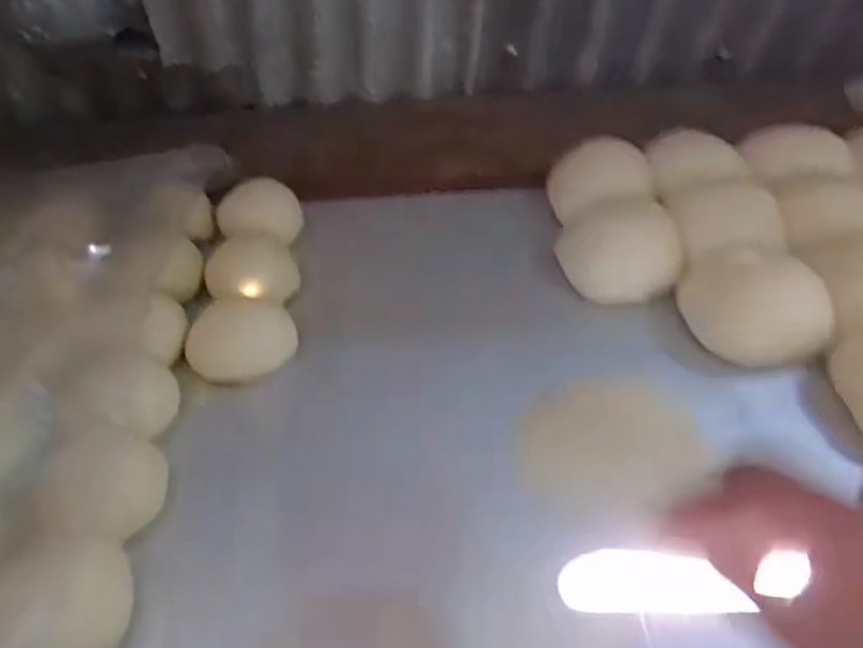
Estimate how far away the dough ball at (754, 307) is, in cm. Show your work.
Edge pixels: (677, 307), (833, 307)
Actual span ≈ 14.3 cm
Span in pixels = 833 − 677 = 156 px
Focal length ≈ 670 px
Depth = focal length × actual span / span in pixels = 670 × 14.3 / 156 = 61.4 cm
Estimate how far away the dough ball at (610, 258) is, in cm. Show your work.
Edge pixels: (553, 250), (682, 250)
Actual span ≈ 13.6 cm
Span in pixels = 682 − 553 = 129 px
Depth = focal length × actual span / span in pixels = 670 × 13.6 / 129 = 70.6 cm
